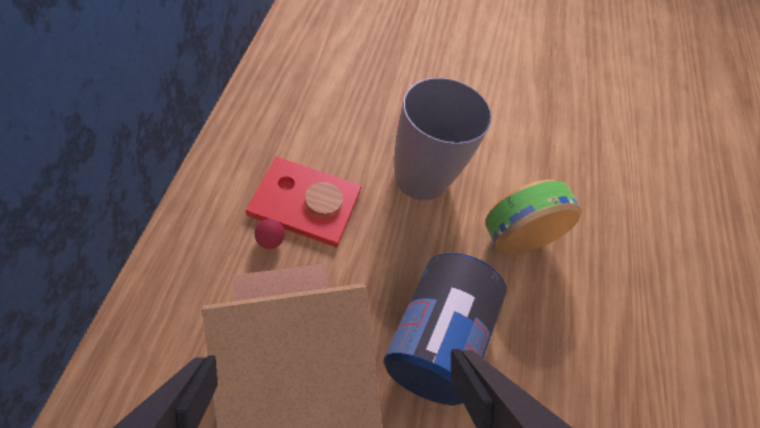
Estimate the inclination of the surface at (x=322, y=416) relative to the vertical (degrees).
59 deg
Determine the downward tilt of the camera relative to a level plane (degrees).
55 deg
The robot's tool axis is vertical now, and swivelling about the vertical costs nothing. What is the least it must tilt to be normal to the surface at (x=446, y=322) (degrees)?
9 deg
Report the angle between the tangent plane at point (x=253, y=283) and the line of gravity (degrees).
90 deg
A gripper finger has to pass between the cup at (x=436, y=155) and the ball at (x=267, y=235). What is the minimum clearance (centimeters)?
13cm
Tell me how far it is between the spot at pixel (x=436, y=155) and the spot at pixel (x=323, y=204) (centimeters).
12cm
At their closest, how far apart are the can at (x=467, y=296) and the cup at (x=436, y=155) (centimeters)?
9cm
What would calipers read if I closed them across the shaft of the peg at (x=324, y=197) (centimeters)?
4cm
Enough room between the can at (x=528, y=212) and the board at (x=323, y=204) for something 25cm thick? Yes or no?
no
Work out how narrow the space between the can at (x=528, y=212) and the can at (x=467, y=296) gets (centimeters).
5cm
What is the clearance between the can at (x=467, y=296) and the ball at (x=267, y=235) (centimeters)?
13cm
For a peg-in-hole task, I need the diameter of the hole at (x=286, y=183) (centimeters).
2cm
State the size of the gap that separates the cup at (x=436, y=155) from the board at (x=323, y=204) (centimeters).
4cm
